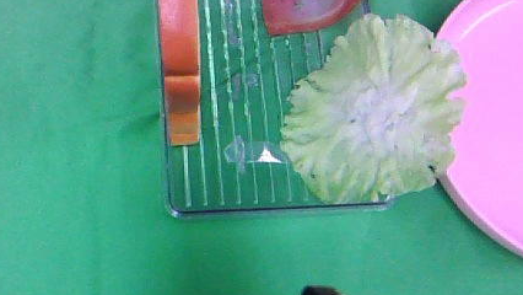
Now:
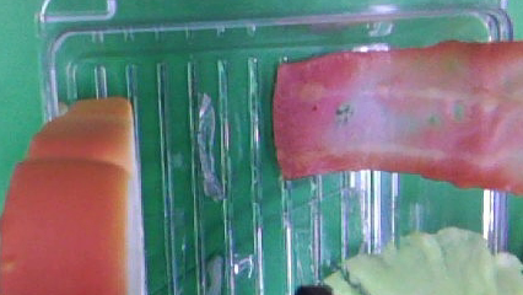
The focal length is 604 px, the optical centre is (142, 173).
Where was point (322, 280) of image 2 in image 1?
[296, 89]
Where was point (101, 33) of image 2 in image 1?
out of view
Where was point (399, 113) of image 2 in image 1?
out of view
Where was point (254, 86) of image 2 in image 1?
out of view
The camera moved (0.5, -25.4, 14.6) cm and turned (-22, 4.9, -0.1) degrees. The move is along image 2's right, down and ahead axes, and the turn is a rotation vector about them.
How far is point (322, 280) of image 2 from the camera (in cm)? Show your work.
Match in image 1: (296, 89)
Lens distortion: small
With the camera's turn undone = (296, 89) rotated by (22, -4.9, 0.1) degrees = (259, -170)
Parallax in y = -170 − 280 = -450 px
Pixels from centre = -170 − 173 = -343 px
Depth = (focal length × move down − pixels from centre × move ahead) / parallax = (604 × (-25.4) − (-343) × 14.6) / (-450) = (-15341.6 − (-5007.8)) / (-450) = -10333.8 / (-450) = 23.0 cm
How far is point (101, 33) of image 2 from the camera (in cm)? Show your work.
Match in image 1: out of view, so can't triangulate
Depth ≈ 20.9 cm
